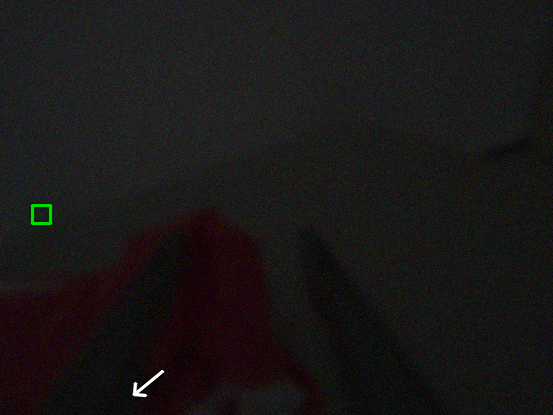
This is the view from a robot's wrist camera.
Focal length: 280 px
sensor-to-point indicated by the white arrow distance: 6.1 centimetres
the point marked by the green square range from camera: 50.5 centimetres
